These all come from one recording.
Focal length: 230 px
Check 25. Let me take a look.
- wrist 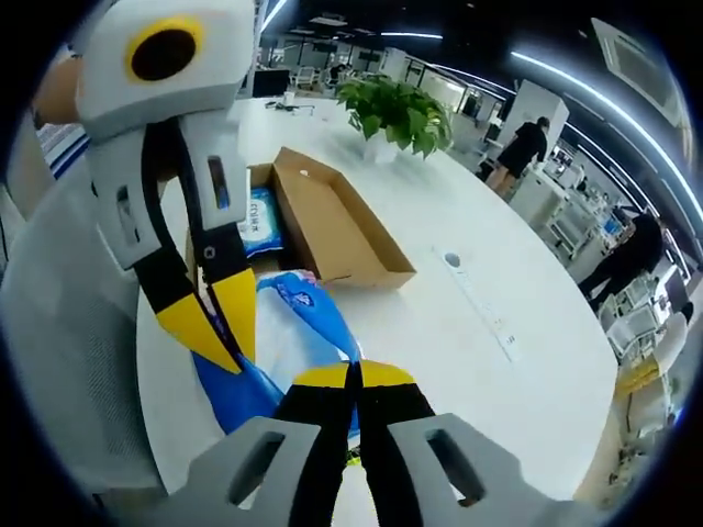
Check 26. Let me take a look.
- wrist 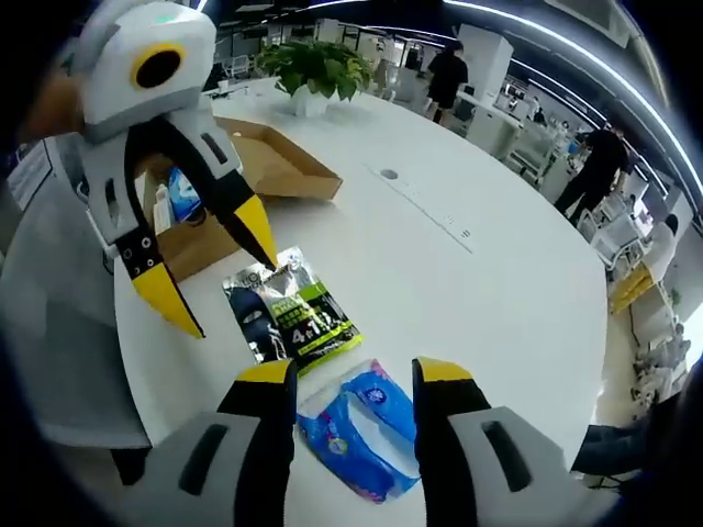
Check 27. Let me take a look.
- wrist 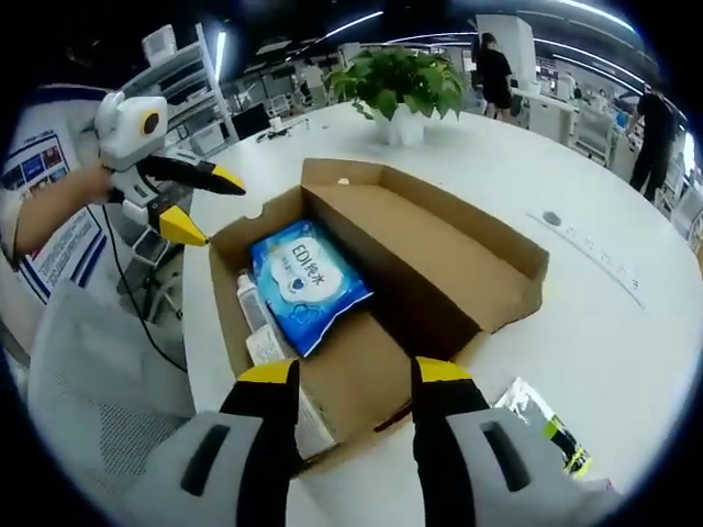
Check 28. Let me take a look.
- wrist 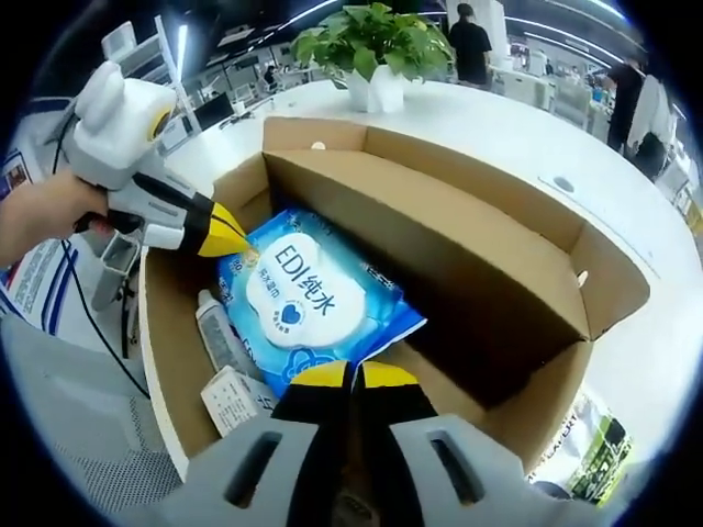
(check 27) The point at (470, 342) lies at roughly 12 cm from the camera.
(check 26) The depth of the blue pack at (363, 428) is 15 cm.
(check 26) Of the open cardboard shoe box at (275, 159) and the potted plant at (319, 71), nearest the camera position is the open cardboard shoe box.
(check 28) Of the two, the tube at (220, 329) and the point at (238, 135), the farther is the point at (238, 135).
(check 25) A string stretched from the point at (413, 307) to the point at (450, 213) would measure 37 cm.
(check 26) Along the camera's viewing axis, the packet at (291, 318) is 26 cm out.
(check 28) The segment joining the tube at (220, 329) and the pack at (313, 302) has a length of 8 cm.
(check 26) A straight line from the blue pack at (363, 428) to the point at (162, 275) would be 18 cm long.
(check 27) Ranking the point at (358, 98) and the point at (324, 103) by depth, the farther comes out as the point at (324, 103).
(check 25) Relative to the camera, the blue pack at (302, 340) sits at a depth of 12 cm.
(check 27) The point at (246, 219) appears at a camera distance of 29 cm.
